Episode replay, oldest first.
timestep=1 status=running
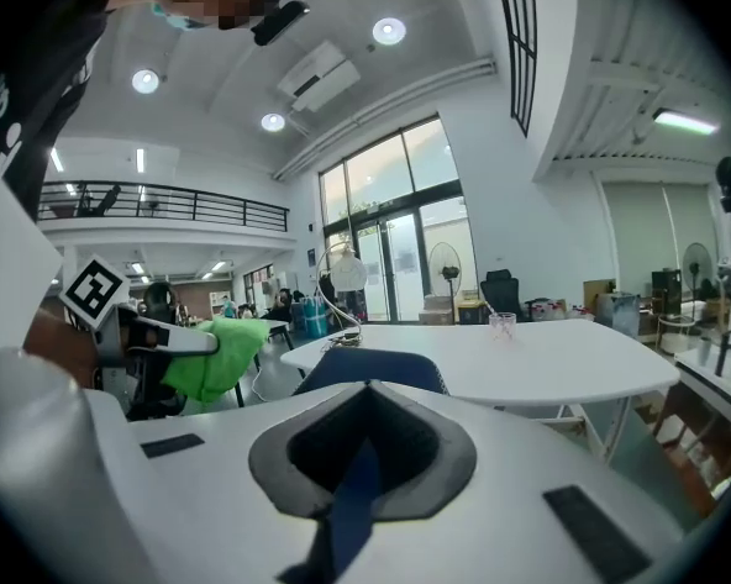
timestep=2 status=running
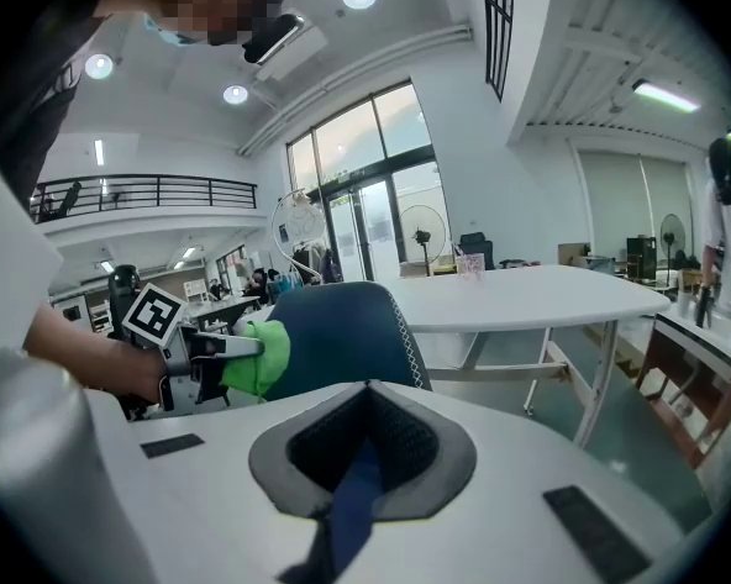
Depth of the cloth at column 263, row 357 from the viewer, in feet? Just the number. 0.9
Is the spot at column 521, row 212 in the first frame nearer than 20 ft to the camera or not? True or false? true
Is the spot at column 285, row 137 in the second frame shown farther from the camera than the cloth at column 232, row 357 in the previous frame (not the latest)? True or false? true
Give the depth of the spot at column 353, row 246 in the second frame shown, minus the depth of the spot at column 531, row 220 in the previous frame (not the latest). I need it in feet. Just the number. 5.8
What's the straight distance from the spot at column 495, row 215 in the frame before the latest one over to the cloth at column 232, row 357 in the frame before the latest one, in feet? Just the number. 11.8
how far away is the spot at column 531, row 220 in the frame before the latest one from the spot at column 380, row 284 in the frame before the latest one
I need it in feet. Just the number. 10.2
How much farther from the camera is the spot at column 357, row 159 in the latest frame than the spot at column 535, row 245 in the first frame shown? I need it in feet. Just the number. 4.2
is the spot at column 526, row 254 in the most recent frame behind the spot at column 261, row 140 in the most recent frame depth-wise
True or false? false
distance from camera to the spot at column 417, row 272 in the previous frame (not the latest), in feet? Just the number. 12.0
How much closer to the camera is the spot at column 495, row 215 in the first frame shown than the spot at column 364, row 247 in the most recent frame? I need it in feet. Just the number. 4.3
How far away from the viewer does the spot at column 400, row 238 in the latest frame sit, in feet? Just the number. 11.6
